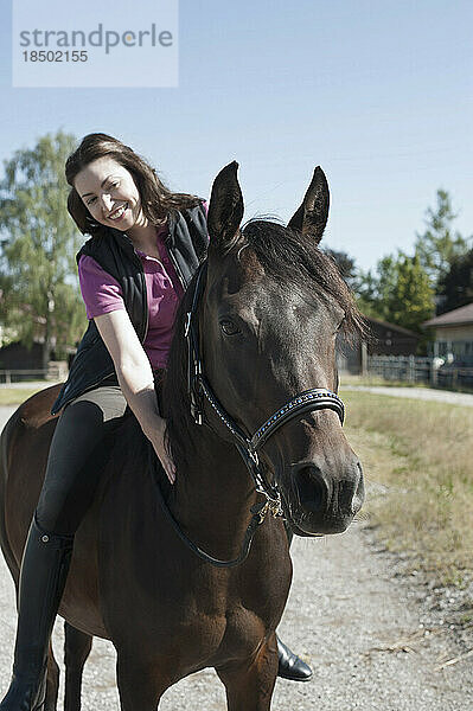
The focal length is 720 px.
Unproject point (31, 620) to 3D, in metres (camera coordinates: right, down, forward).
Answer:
(-0.77, 0.99, 2.69)

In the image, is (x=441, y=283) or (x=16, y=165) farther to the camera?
(x=441, y=283)

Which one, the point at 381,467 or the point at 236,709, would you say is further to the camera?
the point at 381,467

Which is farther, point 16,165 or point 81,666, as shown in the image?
point 16,165

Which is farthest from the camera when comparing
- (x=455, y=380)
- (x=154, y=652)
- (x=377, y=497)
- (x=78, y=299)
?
(x=78, y=299)

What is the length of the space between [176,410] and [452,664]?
2.90 metres

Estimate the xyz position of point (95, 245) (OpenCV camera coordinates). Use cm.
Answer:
(-55, -42, 278)

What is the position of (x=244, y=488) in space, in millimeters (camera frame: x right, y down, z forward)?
(27, 429, 2305)

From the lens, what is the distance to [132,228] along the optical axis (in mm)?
2836

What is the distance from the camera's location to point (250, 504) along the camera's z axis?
2348 millimetres

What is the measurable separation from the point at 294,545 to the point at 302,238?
6.00 m

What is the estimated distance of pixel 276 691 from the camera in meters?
4.14

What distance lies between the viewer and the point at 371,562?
6.55 metres

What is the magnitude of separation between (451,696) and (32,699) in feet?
7.81

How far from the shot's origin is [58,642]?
16.2ft

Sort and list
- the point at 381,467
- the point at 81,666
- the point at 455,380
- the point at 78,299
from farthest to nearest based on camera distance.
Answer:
1. the point at 78,299
2. the point at 455,380
3. the point at 381,467
4. the point at 81,666

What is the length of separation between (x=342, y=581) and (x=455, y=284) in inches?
2081

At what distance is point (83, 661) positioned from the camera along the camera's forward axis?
3783mm

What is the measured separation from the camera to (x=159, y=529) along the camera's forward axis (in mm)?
2461

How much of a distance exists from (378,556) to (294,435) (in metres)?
5.30

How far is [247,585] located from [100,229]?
57.8 inches

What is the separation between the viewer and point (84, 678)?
4297 mm

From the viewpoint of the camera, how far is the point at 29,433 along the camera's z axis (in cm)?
375
